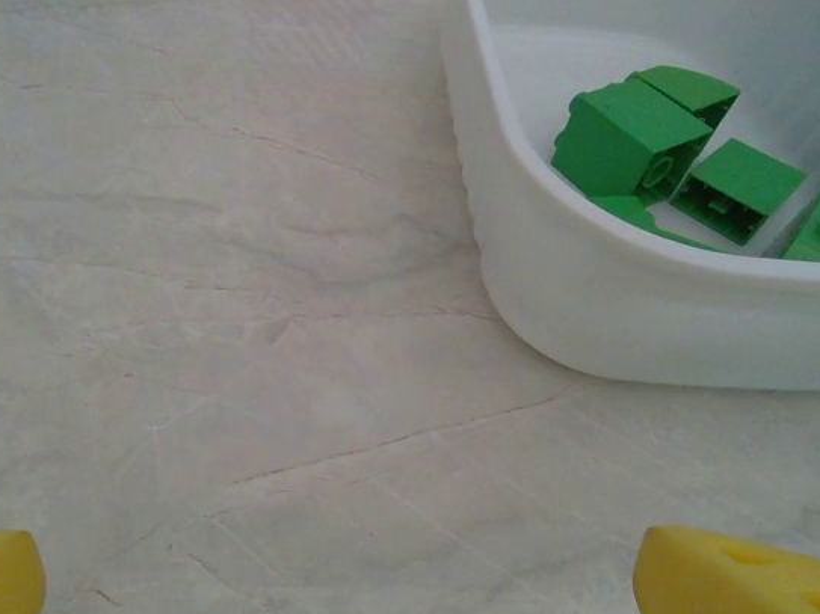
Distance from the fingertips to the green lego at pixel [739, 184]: 21.9 centimetres.
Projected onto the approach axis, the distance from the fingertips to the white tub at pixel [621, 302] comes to 6.5 centimetres.
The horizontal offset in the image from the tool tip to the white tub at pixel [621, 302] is 7.0 centimetres to the right.
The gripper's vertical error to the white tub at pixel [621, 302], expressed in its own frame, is 1.7 centimetres up.
